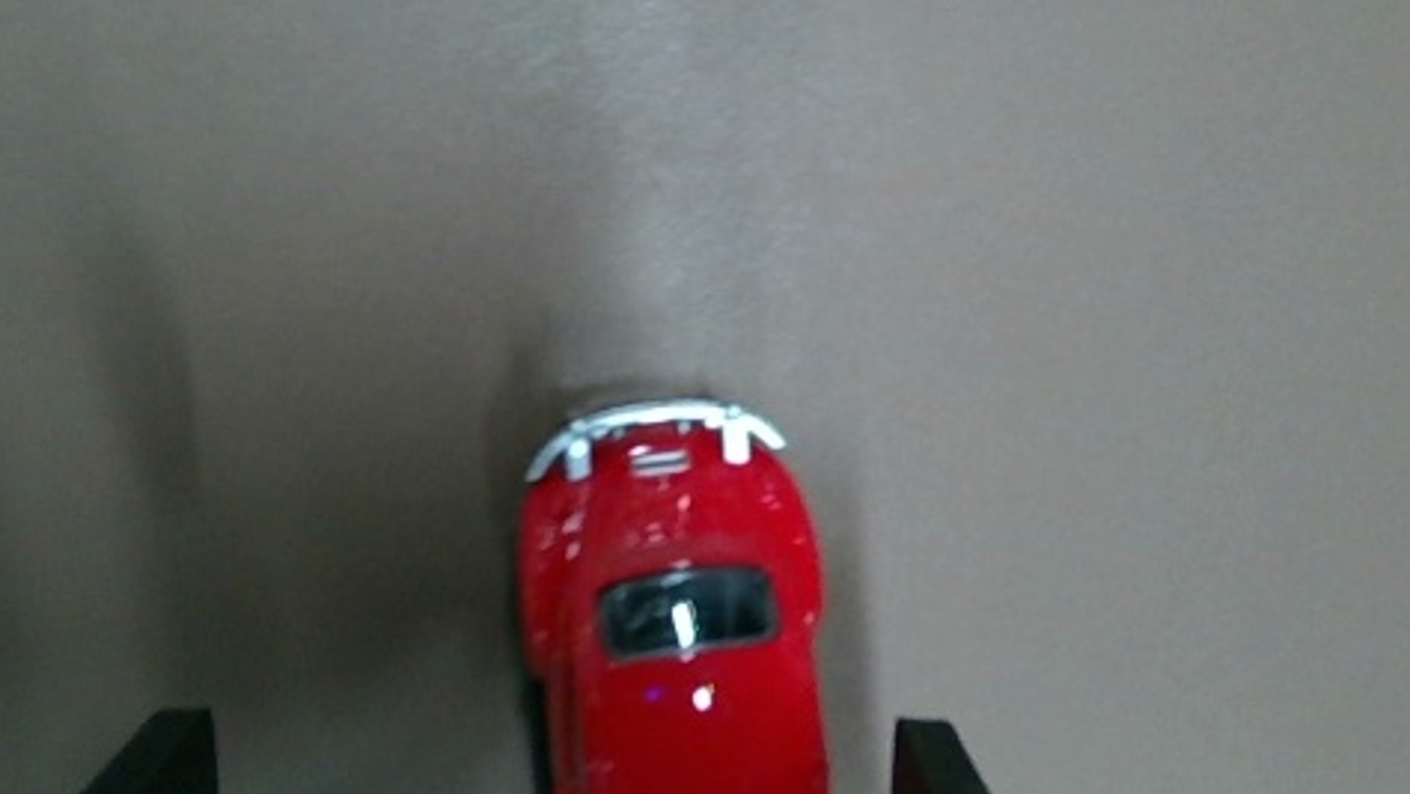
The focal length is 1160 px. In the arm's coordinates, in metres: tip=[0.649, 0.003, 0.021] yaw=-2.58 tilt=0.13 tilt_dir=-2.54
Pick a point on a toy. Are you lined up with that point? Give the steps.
Toy: pixel (685, 753)
Spot straight below the gripper: (565, 747)
Error right in the picture ≈ 0.015 m
Error up in the picture ≈ 0.005 m
Picture right, in the arm's axes = (cos(yaw), sin(yaw)) = (cos(-2.58), sin(-2.58)) = (-0.846, -0.533)
Picture up, in the arm's axes = (-sin(yaw), cos(yaw)) = (0.533, -0.846)
Move = error right * picture right + error up * picture up = 0.015 * (-0.846, -0.533) + 0.005 * (0.533, -0.846) = (-0.010, -0.012) m
New position = tip + move = (0.649, 0.003) + (-0.010, -0.012) = (0.639, -0.009) m
Length of the move = sqrt((-0.010)^2 + (-0.012)^2) = 0.016 m
Lined up (within 0.02 m)? 0.016 < 0.02, so yes
